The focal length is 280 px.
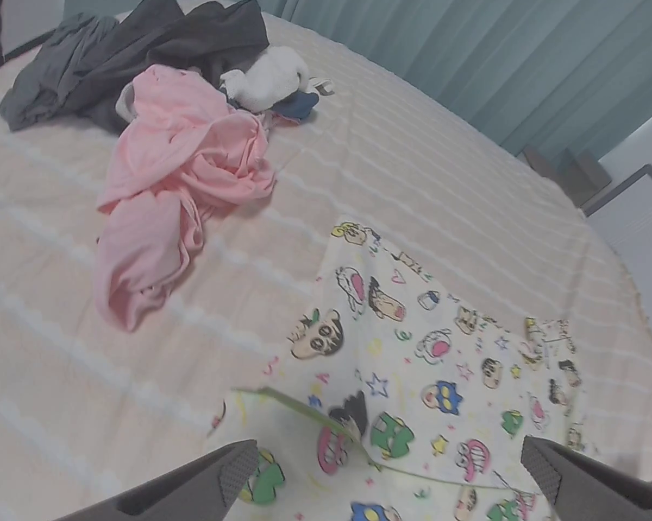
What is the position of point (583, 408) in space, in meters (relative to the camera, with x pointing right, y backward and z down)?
(0.422, -0.299, 0.238)

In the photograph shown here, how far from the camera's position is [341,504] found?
18.3 cm

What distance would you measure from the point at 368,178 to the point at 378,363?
0.314m

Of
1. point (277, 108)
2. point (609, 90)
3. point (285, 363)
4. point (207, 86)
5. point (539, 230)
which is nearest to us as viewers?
point (285, 363)

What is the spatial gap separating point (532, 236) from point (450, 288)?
0.455 metres

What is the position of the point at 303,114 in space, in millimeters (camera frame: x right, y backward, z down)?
(-46, -482, -255)

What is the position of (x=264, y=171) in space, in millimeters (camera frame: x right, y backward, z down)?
(-76, -349, -109)

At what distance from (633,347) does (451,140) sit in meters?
0.768

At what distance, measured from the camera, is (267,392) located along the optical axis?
8.80 inches

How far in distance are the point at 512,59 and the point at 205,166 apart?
4.649ft

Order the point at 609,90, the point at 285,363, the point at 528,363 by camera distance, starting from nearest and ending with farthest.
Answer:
the point at 285,363 < the point at 528,363 < the point at 609,90

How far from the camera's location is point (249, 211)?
0.339 meters

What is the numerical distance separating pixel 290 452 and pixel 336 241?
22.7 centimetres

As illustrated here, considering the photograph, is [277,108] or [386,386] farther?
[277,108]

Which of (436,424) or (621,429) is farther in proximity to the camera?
(621,429)

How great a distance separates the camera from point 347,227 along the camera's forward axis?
0.356 meters

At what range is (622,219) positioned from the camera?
821 mm

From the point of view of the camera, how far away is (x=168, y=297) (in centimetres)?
24.8

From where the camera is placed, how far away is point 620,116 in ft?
2.937

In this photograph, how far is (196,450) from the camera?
0.603 ft

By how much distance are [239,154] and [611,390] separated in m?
0.786

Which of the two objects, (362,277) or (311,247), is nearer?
(362,277)

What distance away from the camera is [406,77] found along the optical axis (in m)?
1.198
